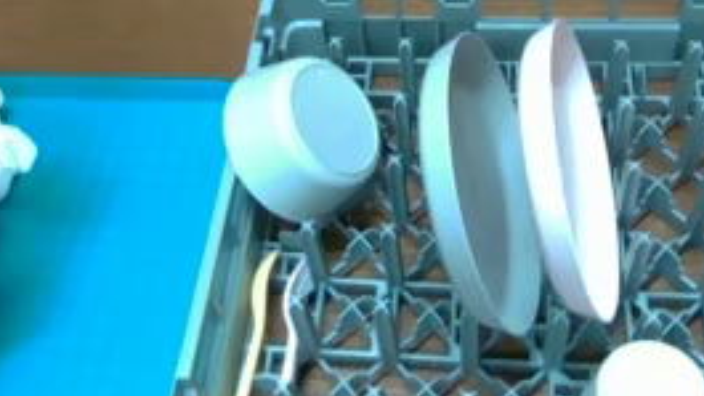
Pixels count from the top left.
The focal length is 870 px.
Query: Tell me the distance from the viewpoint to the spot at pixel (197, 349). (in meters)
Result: About 0.521 meters
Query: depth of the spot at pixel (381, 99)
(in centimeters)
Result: About 70.0 centimeters
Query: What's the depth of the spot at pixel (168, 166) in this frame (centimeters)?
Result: About 70.7 centimeters
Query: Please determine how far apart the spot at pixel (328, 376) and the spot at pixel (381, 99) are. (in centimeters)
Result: About 23.0 centimeters
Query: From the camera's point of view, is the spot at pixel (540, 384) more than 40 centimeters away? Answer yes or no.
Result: Yes
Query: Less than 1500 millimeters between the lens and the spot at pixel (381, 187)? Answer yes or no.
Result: Yes
